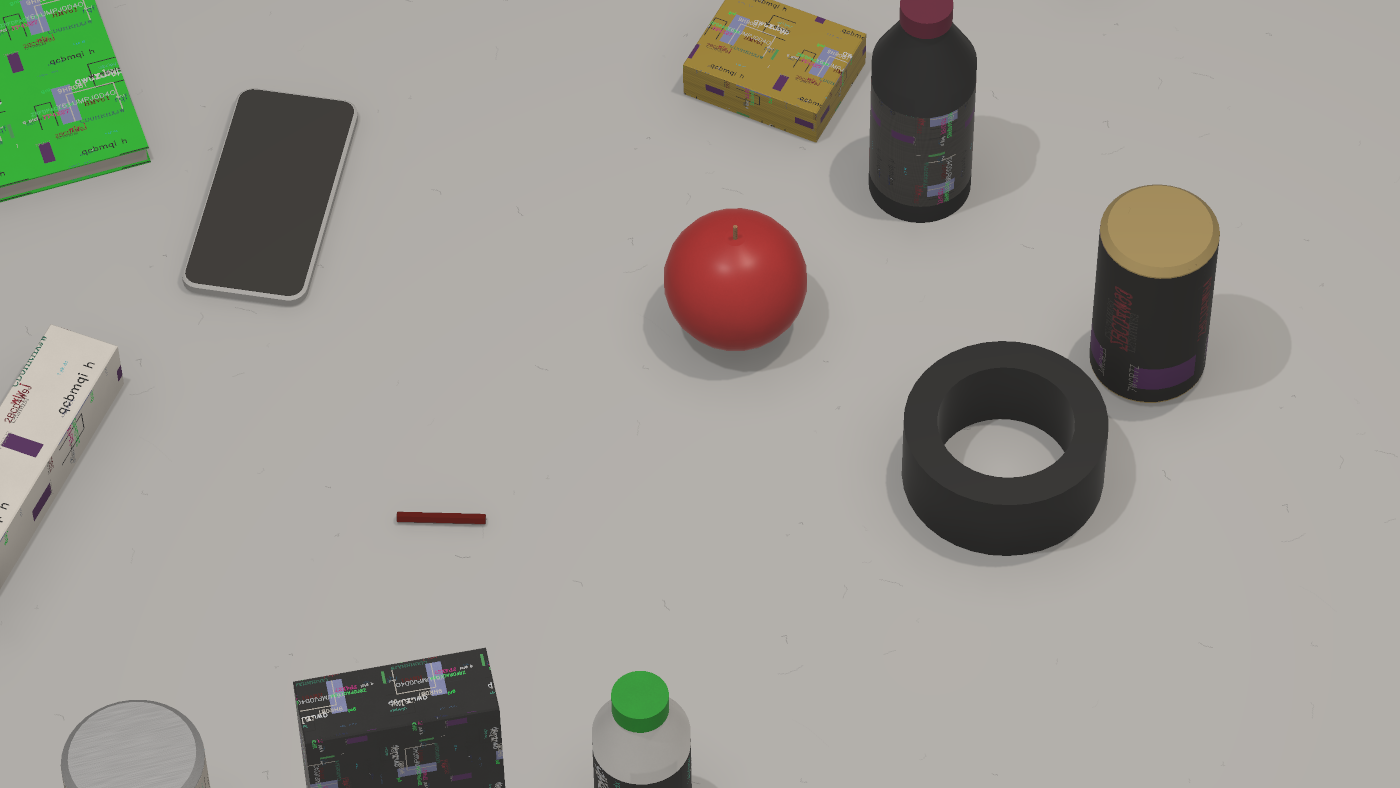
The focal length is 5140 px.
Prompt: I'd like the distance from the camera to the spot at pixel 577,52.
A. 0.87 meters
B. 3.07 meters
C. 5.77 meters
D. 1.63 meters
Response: B. 3.07 meters

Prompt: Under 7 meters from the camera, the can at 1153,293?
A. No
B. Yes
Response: B. Yes

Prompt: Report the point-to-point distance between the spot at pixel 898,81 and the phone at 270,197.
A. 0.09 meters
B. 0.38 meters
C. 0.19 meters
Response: B. 0.38 meters

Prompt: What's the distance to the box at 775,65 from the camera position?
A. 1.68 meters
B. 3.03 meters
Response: B. 3.03 meters

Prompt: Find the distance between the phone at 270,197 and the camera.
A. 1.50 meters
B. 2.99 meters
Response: B. 2.99 meters

